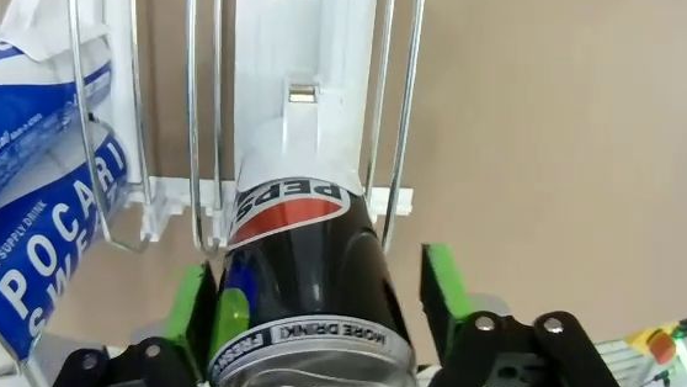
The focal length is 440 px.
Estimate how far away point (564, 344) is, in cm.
8.5
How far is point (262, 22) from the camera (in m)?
0.201
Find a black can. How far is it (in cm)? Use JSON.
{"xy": [310, 333], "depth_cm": 9.4}
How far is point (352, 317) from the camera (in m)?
0.100
